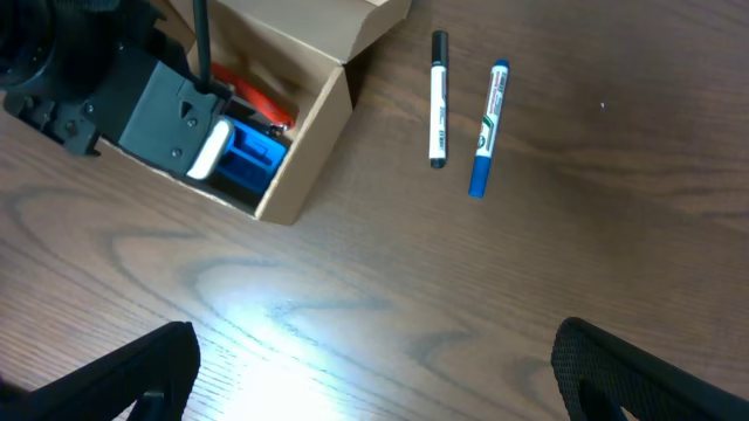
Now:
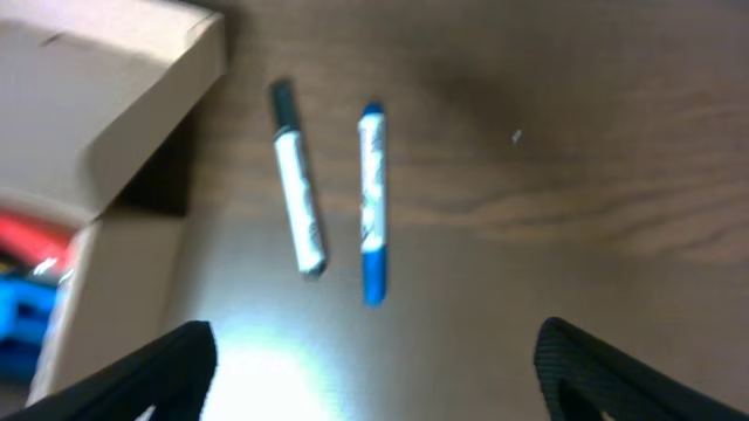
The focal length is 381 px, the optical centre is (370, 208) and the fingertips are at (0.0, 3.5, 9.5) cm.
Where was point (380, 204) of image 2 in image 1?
[494, 128]
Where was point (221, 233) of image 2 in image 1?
[376, 124]
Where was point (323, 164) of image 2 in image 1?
[456, 94]
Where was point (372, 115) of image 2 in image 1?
[501, 66]
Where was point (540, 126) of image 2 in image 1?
[621, 102]
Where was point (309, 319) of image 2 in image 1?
[425, 197]
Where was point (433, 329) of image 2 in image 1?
[513, 227]
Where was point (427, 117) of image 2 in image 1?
[538, 78]
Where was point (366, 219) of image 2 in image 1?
[484, 134]
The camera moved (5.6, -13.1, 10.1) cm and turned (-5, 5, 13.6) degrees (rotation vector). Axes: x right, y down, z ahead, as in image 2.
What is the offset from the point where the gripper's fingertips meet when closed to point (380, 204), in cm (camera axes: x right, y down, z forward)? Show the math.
Match in image 1: (494, 128)
Lens distortion: small
Without the rotation = (494, 128) rotated by (5, -5, -13.6) degrees = (435, 72)
Parallax in y = 72 - 204 = -132 px
Pixels from centre = 72 - 208 = -136 px
Depth = (focal length · move down - pixels from centre · move ahead) / parallax = (381 · (-13.1) - (-136) · 10.1) / (-132) = (-4991.1 - (-1373.6)) / (-132) = -3617.5 / (-132) = 27.4 cm
Right of the camera = (x - centre x) · depth / focal length = (380 - 370) · 27.4 / 381 = 0.7 cm
Down from the camera = (y - centre y) · depth / focal length = (204 - 208) · 27.4 / 381 = -0.3 cm
Offset = (right, down, depth) - fingertips = (0.7, -0.3, 27.4) - (0.0, 3.5, 9.5) = (0.7, -3.8, 17.9) cm
If I closed now, would that point be between the fingertips? no
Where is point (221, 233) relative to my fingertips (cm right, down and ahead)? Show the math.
Match in image 1: (376, 124)
Lens distortion: small
Without the rotation = (376, 124) rotated by (5, -5, -13.6) degrees = (318, 93)
Parallax in y = 93 - 233 = -140 px
Pixels from centre = 93 - 208 = -115 px
Depth = (focal length · move down - pixels from centre · move ahead) / parallax = (381 · (-13.1) - (-115) · 10.1) / (-140) = (-4991.1 - (-1161.5)) / (-140) = -3829.6 / (-140) = 27.4 cm
Right of the camera = (x - centre x) · depth / focal length = (221 - 370) · 27.4 / 381 = -10.7 cm
Down from the camera = (y - centre y) · depth / focal length = (233 - 208) · 27.4 / 381 = 1.8 cm
Offset = (right, down, depth) - fingertips = (-10.7, 1.8, 27.4) - (0.0, 3.5, 9.5) = (-10.7, -1.7, 17.9) cm
If I closed now, would that point be between the fingertips? no
